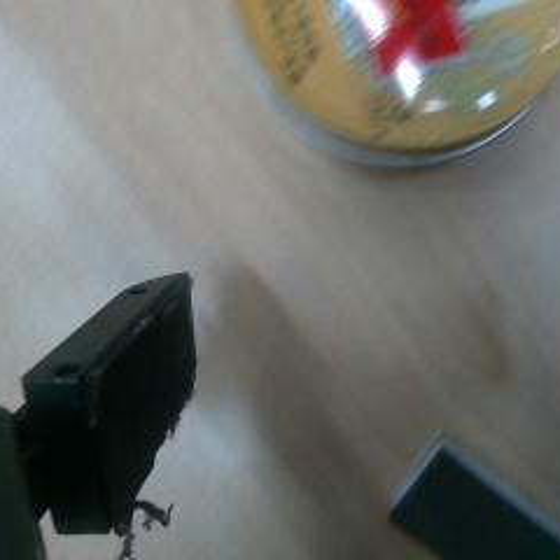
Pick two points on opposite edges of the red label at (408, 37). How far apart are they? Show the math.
Real size ~ 1.8 cm
Edge pixels: (367, 37), (460, 37)
Size in the image = 460 - 367 = 93 px
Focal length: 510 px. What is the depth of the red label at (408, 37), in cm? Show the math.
Depth = focal length * real size / size in the image = 510 * 1.8 / 93 = 9.9 cm
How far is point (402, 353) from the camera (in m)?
0.12
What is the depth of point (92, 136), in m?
0.12
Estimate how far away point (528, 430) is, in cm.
12.1
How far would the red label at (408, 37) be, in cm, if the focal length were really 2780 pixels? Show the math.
Depth = focal length * real size / size in the image = 2780 * 1.8 / 93 = 53.8 cm
